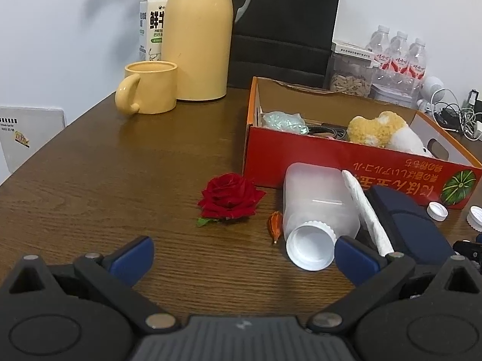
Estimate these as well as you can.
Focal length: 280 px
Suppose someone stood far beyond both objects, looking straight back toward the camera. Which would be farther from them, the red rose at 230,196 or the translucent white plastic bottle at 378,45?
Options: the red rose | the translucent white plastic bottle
the red rose
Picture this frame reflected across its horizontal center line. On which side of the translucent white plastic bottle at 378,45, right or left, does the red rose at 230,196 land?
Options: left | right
left
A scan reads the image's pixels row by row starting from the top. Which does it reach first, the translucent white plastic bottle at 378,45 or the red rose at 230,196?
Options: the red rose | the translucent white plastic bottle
the translucent white plastic bottle
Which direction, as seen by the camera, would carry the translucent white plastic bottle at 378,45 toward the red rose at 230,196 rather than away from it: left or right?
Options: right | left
left
